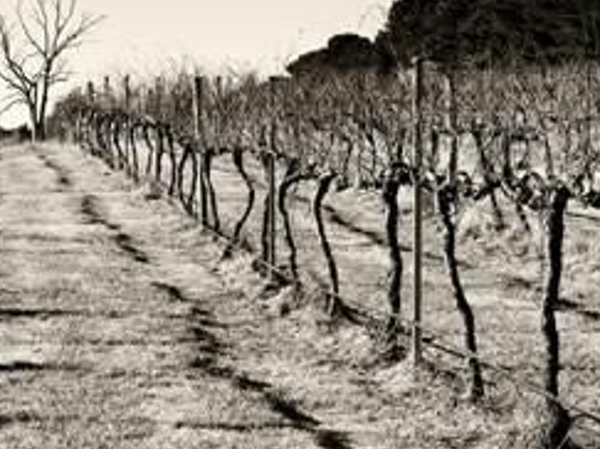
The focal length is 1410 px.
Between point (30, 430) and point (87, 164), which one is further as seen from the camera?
point (87, 164)

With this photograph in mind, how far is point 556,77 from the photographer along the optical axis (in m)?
19.7

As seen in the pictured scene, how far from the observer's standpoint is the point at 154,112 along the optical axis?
86.2 feet

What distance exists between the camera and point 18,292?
13.0 m

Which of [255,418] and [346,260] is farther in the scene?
[346,260]

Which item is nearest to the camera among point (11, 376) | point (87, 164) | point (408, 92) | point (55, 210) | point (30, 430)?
point (30, 430)

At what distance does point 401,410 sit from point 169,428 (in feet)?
4.60

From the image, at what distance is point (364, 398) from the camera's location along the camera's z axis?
882cm

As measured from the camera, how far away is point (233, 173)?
26767 mm

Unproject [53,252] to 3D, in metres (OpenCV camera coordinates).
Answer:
(-2.83, 0.33, 16.03)

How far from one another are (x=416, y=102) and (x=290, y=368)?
6.55 feet

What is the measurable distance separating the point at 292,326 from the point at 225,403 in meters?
2.48

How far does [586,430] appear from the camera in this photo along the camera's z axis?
7.99 meters

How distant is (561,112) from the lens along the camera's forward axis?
42.1 ft

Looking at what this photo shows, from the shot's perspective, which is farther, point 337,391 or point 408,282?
point 408,282

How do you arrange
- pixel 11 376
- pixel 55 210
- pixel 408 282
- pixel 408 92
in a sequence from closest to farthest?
pixel 11 376 < pixel 408 282 < pixel 408 92 < pixel 55 210

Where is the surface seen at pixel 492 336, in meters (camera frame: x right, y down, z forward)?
(1.45, 0.85, 10.95)

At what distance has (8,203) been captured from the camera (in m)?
22.2

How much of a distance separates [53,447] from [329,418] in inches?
67.7

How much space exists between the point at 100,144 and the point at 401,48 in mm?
9831

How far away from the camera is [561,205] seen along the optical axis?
766 centimetres

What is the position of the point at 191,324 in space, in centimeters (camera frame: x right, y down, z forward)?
(-88, 81, 1142)

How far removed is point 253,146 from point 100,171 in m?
13.5
